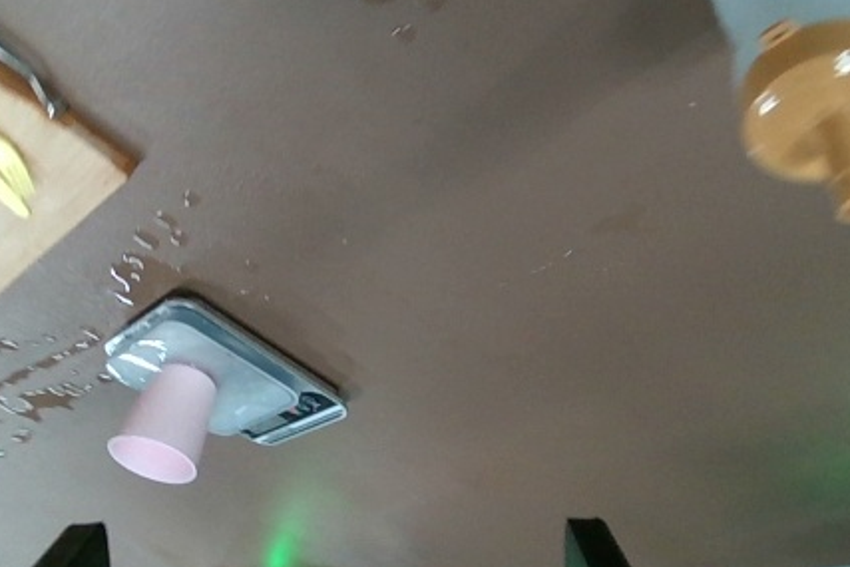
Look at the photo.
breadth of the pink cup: 6 centimeters
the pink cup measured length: 10 centimeters
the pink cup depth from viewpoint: 61 centimeters
